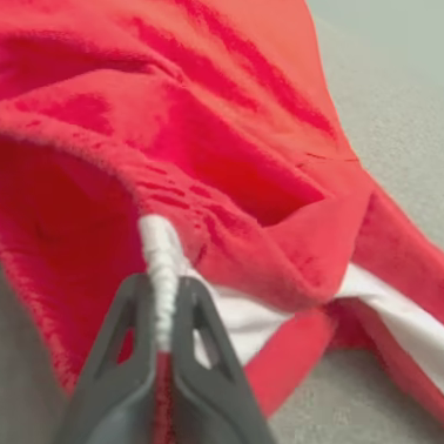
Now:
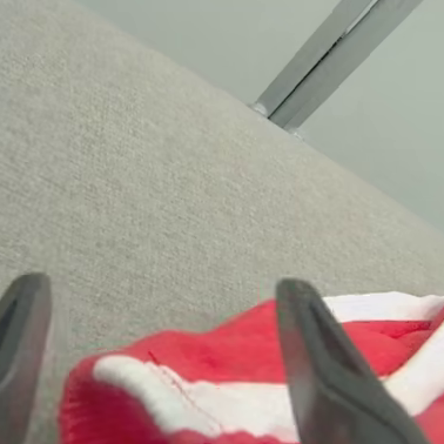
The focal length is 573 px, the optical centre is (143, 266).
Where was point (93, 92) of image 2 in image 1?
out of view
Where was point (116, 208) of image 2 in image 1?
out of view
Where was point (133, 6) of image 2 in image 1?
out of view
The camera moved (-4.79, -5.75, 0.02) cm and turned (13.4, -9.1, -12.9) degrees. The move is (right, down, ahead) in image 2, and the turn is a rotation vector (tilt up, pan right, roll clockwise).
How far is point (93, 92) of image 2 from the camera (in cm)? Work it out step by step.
Same point in image 1: out of view, so can't triangulate
Estimated depth ≈ 27.5 cm
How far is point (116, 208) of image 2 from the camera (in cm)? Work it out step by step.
Same point in image 1: out of view, so can't triangulate
Estimated depth ≈ 22.8 cm
